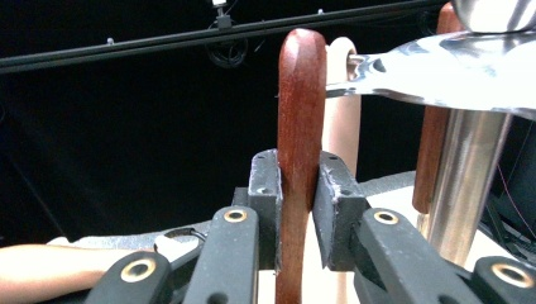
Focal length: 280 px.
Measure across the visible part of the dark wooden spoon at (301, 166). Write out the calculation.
Real span ≈ 1.3 cm
Opposite edges: (279, 166), (317, 167)
Span in pixels = sqrt((317 - 279)^2 + (167 - 166)^2) = 38 px
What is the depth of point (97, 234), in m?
1.25
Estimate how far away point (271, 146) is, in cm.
119.4
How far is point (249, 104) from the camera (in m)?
1.09
